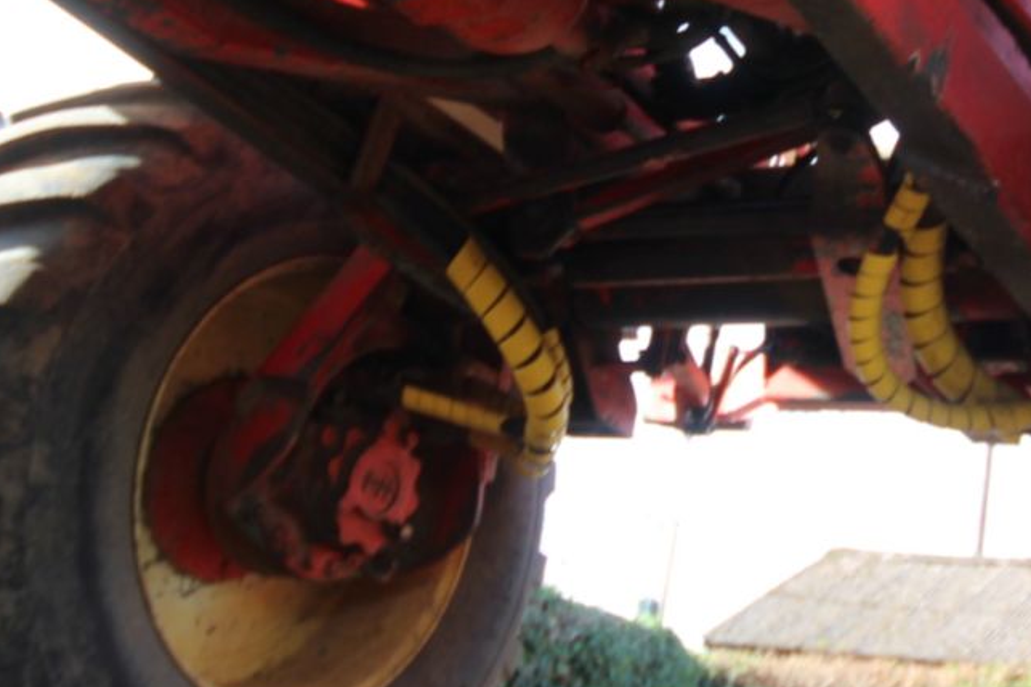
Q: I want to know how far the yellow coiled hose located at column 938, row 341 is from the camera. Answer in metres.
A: 2.58
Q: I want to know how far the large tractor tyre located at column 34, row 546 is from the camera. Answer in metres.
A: 2.61
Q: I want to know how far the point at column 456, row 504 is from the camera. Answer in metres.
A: 3.20
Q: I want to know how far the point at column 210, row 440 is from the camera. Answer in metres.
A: 2.87
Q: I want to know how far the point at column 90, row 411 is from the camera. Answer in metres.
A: 2.68
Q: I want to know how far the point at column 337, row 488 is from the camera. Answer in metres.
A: 2.88
